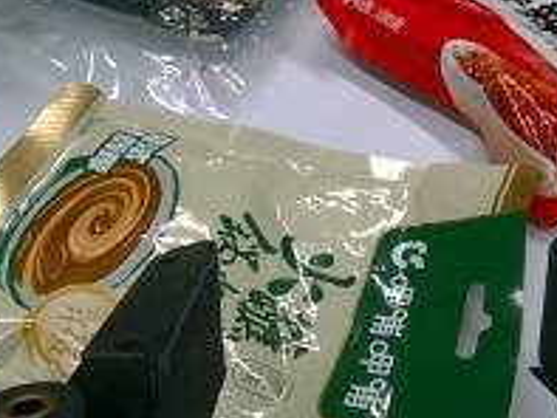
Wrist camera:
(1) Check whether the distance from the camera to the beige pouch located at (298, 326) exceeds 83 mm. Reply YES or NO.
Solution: YES
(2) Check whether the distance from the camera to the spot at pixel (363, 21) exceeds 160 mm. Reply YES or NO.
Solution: YES
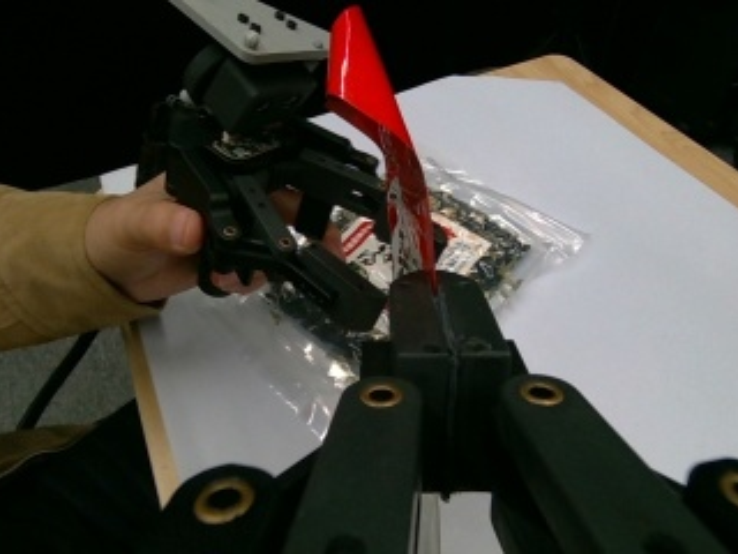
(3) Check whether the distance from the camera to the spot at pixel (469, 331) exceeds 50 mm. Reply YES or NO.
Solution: YES
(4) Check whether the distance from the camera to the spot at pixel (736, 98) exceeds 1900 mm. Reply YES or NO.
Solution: NO
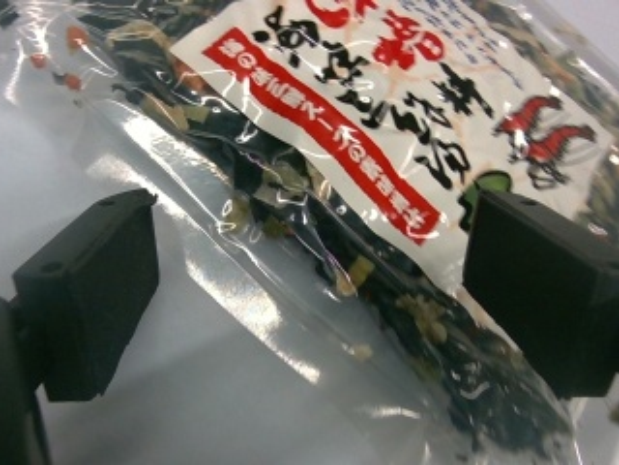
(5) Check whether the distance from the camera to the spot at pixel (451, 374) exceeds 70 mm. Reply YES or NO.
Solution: YES
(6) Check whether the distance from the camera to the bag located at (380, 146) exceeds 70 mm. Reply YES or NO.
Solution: YES
